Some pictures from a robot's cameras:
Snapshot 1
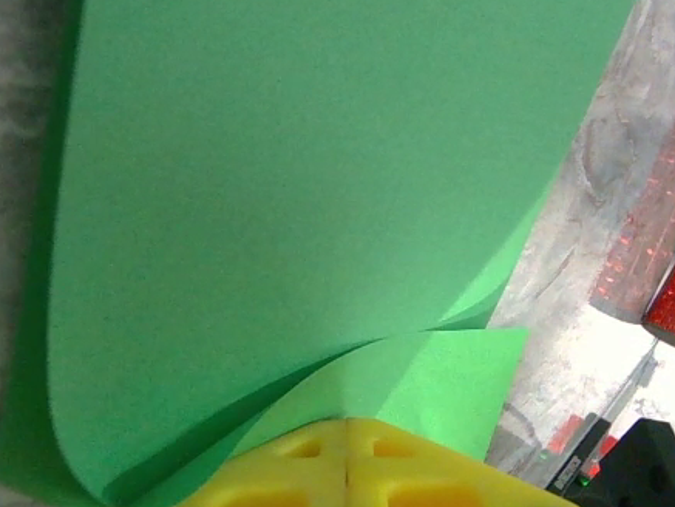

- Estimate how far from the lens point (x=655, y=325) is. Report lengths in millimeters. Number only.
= 417
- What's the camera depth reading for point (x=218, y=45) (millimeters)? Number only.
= 49
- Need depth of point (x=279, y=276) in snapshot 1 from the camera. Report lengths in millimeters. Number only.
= 69
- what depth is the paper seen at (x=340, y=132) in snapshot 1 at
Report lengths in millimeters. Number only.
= 66
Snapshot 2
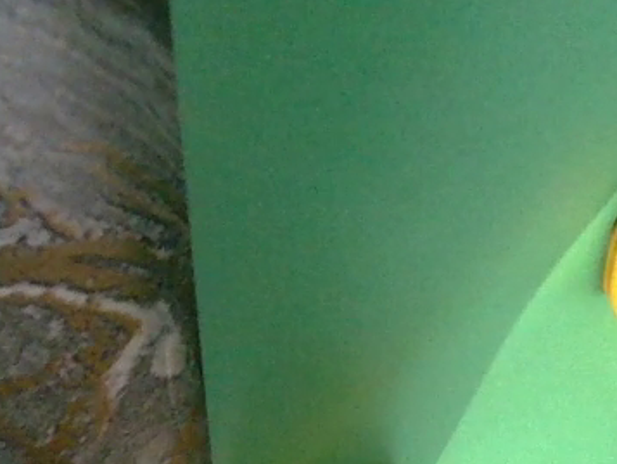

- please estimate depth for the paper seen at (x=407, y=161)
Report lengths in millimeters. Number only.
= 74
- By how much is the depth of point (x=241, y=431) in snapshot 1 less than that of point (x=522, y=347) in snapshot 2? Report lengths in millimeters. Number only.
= 23
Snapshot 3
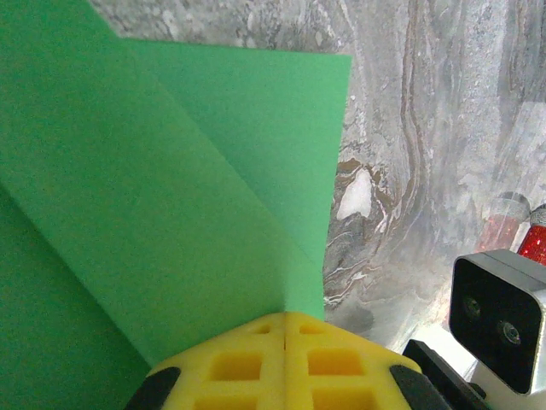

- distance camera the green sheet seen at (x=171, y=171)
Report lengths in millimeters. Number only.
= 57
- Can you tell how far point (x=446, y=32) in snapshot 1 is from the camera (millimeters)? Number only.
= 74
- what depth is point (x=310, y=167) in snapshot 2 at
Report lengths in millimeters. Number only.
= 68
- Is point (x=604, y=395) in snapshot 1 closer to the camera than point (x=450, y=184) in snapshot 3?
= No
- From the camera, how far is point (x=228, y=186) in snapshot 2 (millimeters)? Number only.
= 64
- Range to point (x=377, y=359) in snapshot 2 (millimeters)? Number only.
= 80
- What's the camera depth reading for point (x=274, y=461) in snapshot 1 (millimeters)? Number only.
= 78
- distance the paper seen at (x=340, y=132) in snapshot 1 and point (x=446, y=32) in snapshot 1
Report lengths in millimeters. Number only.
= 21
